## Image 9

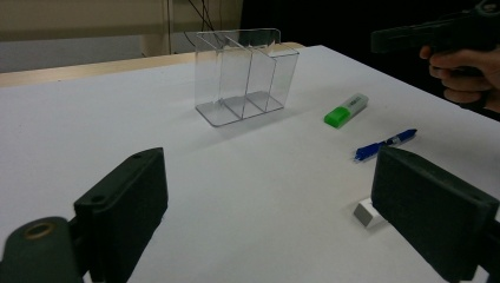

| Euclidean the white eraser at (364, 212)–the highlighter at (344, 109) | 0.20 meters |
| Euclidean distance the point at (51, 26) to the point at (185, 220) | 1.60 meters |
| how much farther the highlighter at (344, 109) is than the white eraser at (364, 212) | 0.16 meters |
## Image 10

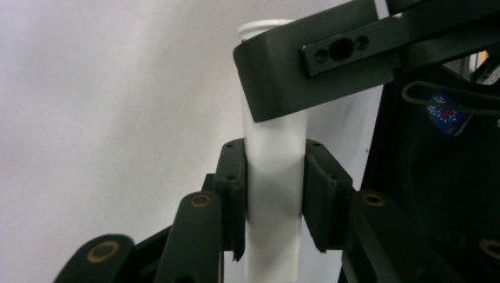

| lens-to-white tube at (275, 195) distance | 0.09 meters |
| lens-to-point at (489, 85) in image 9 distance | 0.29 meters |
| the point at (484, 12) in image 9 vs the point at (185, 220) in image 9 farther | The point at (484, 12) in image 9 |
